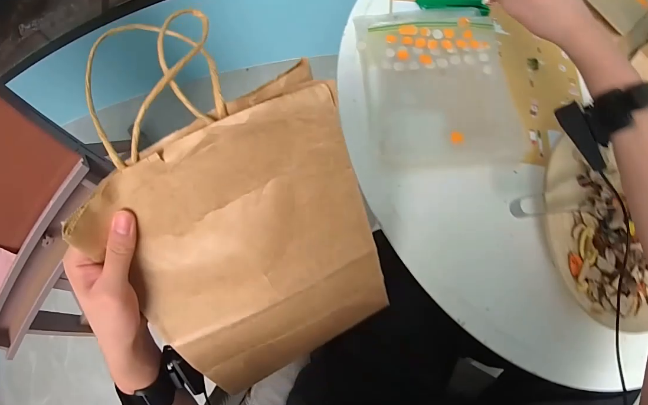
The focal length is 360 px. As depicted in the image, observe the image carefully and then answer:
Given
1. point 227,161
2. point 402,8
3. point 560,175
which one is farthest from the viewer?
point 402,8

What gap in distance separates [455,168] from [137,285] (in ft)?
1.165

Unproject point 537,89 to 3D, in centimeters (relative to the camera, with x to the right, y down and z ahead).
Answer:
(28.9, -17.0, 42.8)

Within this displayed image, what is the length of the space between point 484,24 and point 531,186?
24.8 cm

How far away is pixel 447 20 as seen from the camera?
1.481 feet

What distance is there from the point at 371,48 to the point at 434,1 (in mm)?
136

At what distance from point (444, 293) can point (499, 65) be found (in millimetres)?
316

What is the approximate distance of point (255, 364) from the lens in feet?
1.118

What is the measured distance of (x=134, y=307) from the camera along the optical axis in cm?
24.3

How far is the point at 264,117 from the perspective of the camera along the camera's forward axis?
0.675 feet

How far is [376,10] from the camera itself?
490 mm

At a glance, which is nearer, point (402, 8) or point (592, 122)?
point (592, 122)

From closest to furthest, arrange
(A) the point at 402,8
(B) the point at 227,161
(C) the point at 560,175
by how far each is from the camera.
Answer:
1. (B) the point at 227,161
2. (C) the point at 560,175
3. (A) the point at 402,8

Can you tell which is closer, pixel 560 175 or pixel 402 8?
pixel 560 175

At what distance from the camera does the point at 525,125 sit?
0.415 metres

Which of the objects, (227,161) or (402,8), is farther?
(402,8)

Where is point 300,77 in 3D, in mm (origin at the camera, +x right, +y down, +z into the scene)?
(-17, -79, 221)

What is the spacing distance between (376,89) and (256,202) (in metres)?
0.264

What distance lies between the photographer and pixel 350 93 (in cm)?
45.0

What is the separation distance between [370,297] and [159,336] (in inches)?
8.78

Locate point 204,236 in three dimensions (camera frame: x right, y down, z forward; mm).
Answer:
(-87, 23, 253)

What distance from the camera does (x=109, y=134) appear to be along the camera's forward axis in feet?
3.554

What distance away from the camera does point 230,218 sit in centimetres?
24.9
